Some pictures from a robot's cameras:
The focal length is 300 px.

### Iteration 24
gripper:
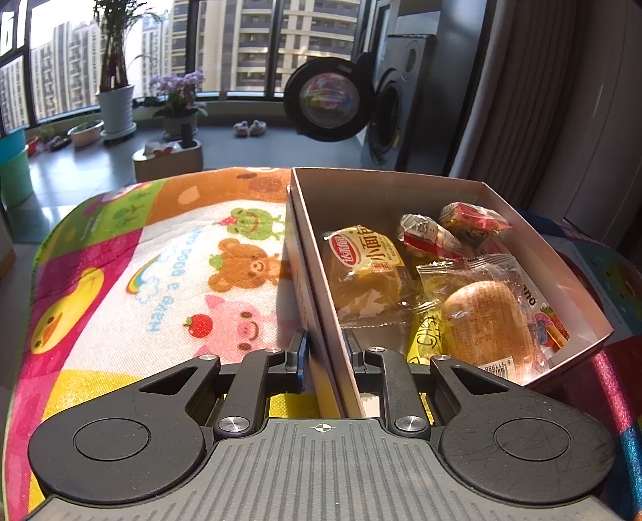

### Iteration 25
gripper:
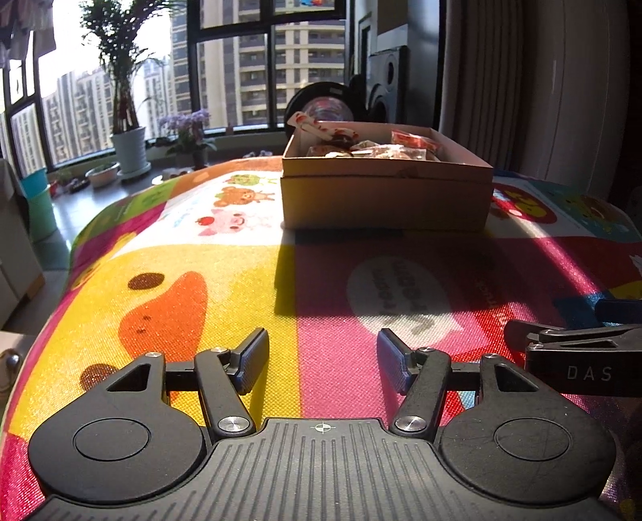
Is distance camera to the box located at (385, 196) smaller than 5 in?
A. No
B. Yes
A
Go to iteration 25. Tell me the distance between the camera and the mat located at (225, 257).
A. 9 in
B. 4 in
A
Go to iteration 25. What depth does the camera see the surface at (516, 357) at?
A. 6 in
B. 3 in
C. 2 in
A
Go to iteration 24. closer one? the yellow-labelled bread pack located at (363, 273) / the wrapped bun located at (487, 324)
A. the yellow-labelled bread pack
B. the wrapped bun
B
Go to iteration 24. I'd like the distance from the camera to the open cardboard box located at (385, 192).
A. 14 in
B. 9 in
B
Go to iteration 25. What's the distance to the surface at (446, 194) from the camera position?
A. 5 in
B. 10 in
B
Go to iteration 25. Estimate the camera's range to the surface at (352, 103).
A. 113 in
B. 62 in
B
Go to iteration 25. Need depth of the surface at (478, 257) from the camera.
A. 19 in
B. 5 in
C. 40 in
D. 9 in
D
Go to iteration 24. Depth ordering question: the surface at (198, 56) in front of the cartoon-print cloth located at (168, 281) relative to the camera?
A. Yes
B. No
B
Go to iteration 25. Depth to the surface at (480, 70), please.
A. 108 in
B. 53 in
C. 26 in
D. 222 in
C
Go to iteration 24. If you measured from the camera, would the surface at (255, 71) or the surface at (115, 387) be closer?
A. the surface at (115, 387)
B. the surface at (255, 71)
A
